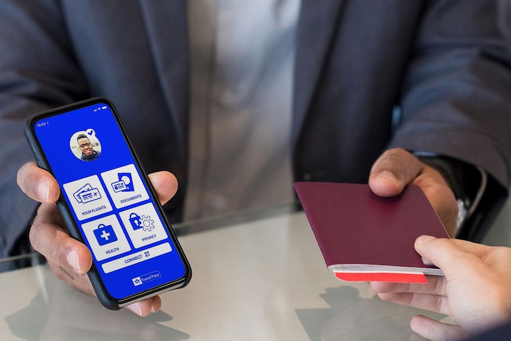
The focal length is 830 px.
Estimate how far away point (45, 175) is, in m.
0.577
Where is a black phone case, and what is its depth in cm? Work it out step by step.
Position in the image: (75, 229)
Opposite edges: (52, 110), (150, 296)
Size in pixels = sqrt((150 - 52)^2 + (296 - 110)^2) = 210 px
Physical size ≈ 14.8 cm
Distance = focal length * physical size / size in pixels = 830 * 14.8 / 210 = 58.5 cm
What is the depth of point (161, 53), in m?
0.816
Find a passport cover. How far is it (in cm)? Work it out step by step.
Position in the image: (370, 230)
Opposite edges: (300, 201), (441, 271)
Size in pixels = sqrt((441 - 300)^2 + (271 - 201)^2) = 157 px
Physical size ≈ 11.4 cm
Distance = focal length * physical size / size in pixels = 830 * 11.4 / 157 = 60.3 cm
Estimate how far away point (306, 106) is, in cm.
87.7
